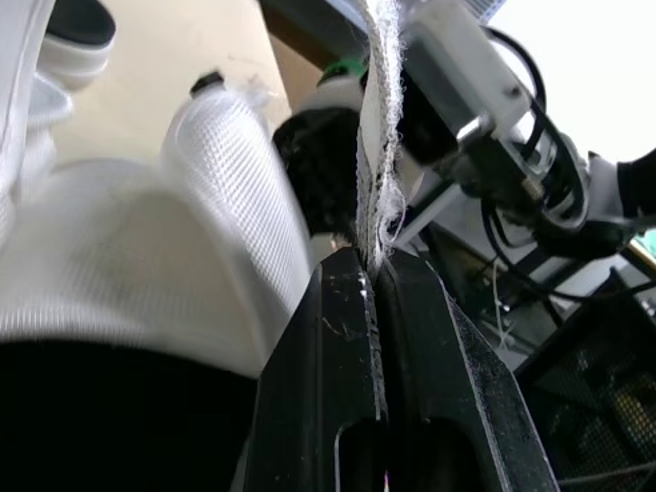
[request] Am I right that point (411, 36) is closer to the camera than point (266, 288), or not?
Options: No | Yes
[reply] No
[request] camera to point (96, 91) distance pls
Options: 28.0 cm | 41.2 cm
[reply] 28.0 cm
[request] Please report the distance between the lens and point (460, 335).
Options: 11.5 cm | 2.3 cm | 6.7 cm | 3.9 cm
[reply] 6.7 cm
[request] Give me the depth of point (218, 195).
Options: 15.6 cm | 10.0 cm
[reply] 10.0 cm
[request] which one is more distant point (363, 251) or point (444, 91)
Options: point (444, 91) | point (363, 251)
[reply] point (444, 91)
